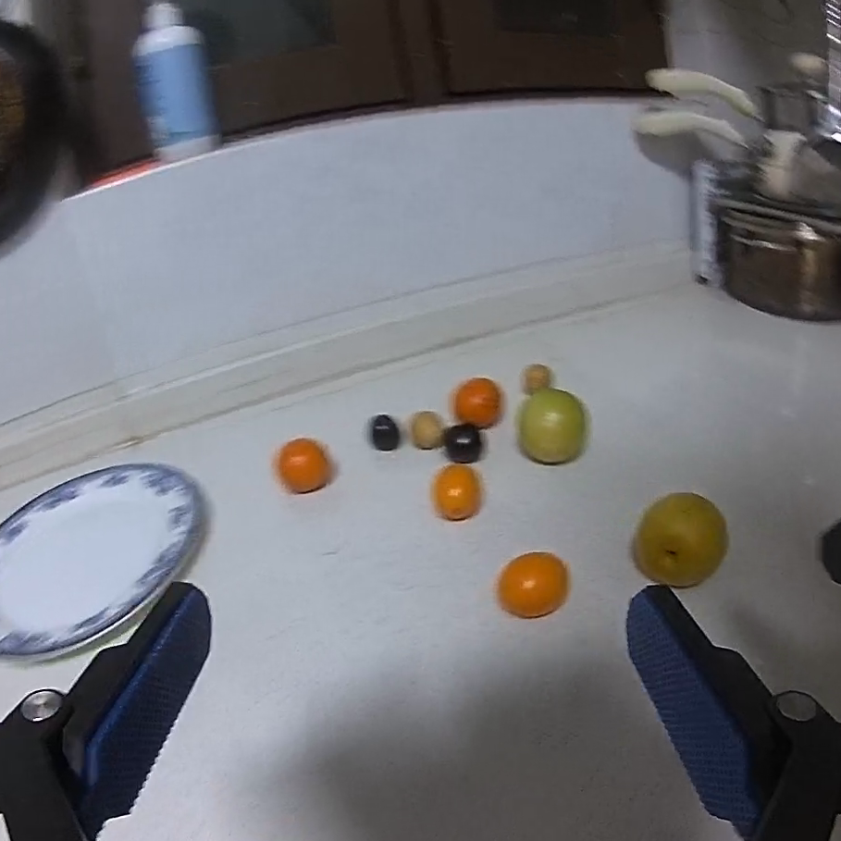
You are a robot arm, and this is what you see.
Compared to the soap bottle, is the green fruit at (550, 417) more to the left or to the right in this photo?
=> right
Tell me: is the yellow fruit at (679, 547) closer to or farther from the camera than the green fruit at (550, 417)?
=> closer
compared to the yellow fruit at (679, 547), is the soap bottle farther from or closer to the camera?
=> farther
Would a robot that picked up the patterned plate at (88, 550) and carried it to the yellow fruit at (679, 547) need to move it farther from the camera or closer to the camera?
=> closer
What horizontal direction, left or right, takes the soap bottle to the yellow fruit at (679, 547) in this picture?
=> right
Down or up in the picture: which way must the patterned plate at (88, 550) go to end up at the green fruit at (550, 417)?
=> up
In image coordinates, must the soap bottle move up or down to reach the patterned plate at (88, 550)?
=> down
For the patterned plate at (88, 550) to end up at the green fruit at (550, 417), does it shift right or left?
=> right
